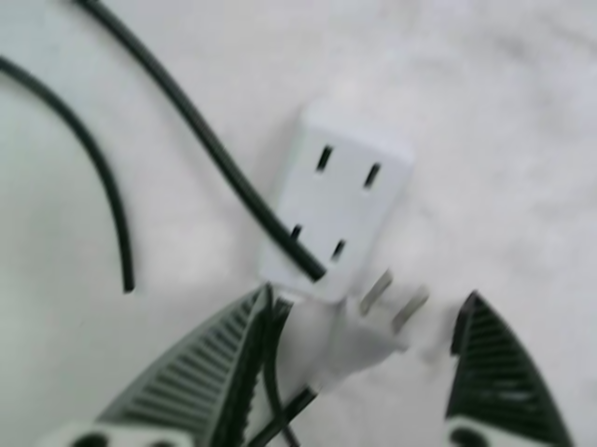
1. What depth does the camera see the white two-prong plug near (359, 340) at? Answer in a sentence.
The distance between the camera and the white two-prong plug near (359, 340) comes out to 133 mm.
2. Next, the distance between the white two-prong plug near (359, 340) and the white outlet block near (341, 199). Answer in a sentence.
The estimated distance from the white outlet block near (341, 199) to the white two-prong plug near (359, 340) is 47 mm.
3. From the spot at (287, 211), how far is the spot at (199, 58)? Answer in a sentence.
From the spot at (287, 211) to the spot at (199, 58) it is 46 mm.
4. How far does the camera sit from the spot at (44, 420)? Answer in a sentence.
From the look of it, the spot at (44, 420) is 159 mm from the camera.
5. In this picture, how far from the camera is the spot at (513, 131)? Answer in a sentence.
The estimated depth of the spot at (513, 131) from the camera is 114 mm.
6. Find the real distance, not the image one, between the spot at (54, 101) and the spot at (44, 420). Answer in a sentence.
distance from the spot at (54, 101) to the spot at (44, 420) is roughly 120 mm
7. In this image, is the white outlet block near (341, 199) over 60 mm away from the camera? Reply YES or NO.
YES
